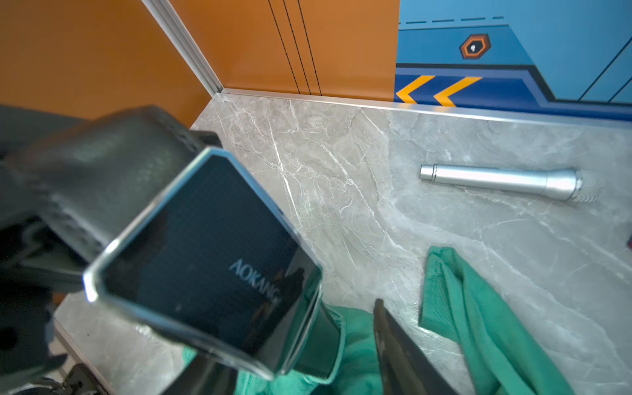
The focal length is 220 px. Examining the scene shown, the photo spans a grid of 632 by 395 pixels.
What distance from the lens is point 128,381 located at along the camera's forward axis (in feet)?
1.317

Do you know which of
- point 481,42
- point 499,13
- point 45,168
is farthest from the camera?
point 481,42

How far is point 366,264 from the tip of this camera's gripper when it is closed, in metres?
0.314

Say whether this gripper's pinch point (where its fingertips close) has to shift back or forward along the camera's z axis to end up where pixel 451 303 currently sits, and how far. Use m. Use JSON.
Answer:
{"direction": "forward", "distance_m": 0.223}

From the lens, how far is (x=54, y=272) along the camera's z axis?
81 millimetres

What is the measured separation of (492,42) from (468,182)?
232 mm

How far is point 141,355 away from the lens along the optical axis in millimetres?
417

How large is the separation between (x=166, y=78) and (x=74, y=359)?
0.669 metres

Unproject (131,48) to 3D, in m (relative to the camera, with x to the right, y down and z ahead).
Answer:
(-0.459, -0.346, 0.571)

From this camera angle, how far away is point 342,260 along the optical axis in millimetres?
399

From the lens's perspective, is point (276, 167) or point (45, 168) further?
point (276, 167)

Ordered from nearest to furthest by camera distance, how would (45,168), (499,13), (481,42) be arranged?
1. (45,168)
2. (499,13)
3. (481,42)

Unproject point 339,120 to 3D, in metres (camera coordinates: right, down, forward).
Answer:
(0.077, -0.169, 0.556)

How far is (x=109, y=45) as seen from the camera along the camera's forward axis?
1.746 feet

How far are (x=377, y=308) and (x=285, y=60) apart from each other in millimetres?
633

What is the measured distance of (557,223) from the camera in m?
0.340

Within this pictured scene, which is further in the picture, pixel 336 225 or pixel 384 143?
pixel 384 143

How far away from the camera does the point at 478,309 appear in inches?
11.80

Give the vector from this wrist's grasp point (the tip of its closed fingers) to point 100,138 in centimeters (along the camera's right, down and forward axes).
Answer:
(-5.3, -6.3, -4.0)

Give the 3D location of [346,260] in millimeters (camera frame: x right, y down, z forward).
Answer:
(67, 114, 397)

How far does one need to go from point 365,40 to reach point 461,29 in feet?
0.568

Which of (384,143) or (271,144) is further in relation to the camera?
(271,144)

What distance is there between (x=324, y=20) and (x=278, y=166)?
1.015 feet

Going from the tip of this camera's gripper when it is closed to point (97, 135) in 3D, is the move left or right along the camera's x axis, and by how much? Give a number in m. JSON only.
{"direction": "left", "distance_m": 0.053}

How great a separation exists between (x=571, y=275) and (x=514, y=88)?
322mm

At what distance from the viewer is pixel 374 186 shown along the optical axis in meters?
0.448

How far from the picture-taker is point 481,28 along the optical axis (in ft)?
1.239
